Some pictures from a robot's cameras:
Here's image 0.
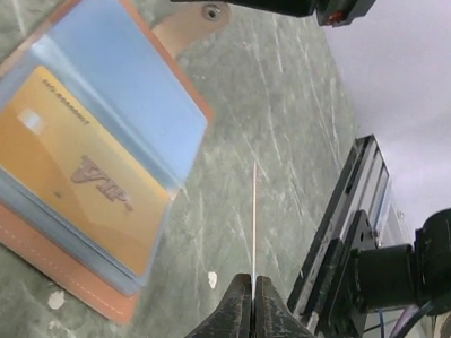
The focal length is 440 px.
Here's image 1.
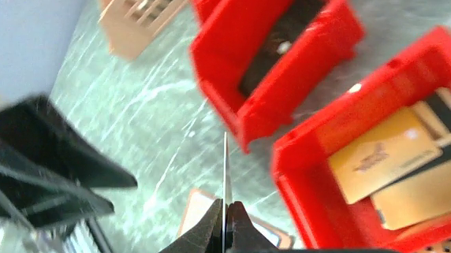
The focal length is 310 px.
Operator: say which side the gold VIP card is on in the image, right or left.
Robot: right
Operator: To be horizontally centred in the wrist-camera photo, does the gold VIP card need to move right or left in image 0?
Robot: right
